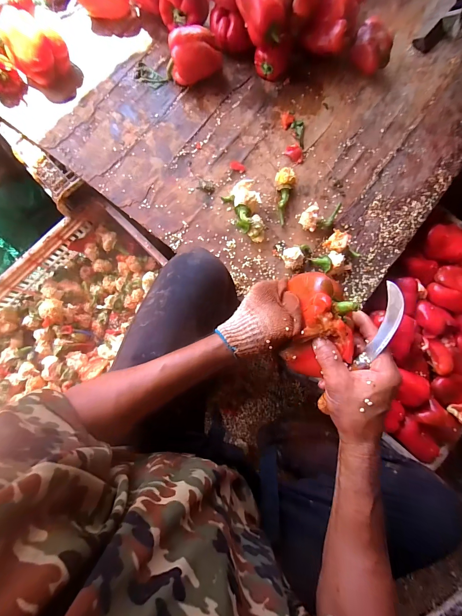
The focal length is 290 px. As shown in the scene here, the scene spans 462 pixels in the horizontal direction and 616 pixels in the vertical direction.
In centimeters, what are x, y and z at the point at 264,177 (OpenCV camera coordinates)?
(7.0, -27.2, 59.4)

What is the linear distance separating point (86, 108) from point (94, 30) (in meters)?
0.215

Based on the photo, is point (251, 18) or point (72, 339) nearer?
point (251, 18)

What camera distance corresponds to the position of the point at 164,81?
2.043 feet

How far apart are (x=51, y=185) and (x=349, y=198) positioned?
2.097 feet

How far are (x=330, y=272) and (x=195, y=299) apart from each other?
0.280 m

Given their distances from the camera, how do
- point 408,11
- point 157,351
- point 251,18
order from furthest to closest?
point 408,11
point 251,18
point 157,351

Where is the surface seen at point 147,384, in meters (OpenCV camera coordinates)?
(-0.101, 0.092, 0.343)

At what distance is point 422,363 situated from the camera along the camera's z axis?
2.022 ft

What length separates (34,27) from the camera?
0.561 m

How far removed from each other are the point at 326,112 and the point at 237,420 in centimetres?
83.2

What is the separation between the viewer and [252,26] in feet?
1.764

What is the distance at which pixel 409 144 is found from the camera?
2.014 ft

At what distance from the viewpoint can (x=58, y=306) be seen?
25.97 inches

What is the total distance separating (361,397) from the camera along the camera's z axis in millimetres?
301

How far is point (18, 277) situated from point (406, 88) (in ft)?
3.192

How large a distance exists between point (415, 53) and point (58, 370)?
1.081m

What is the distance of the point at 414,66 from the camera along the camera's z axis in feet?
2.095

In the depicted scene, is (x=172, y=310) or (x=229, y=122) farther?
(x=229, y=122)

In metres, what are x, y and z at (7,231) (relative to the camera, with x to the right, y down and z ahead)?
(-0.605, -0.206, 0.773)

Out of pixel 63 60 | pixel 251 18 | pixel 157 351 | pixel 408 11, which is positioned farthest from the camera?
pixel 408 11

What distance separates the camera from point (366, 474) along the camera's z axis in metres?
0.298
